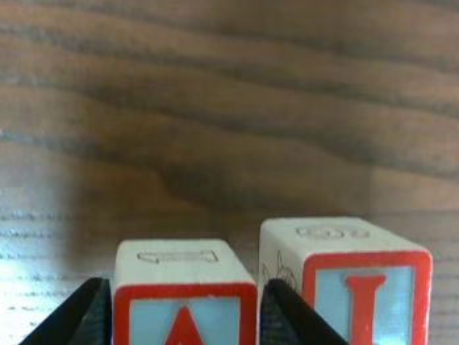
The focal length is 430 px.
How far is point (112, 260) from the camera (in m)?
0.114
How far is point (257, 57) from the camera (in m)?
0.114
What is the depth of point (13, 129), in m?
0.108
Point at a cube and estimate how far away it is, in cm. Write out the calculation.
Pixel: (186, 292)
Edge pixels: (115, 313), (255, 313)
Apparent size = 255 - 115 = 140 px
Physical size ~ 2.7 cm
Distance = focal length * physical size / apparent size = 430 * 2.7 / 140 = 8.3 cm
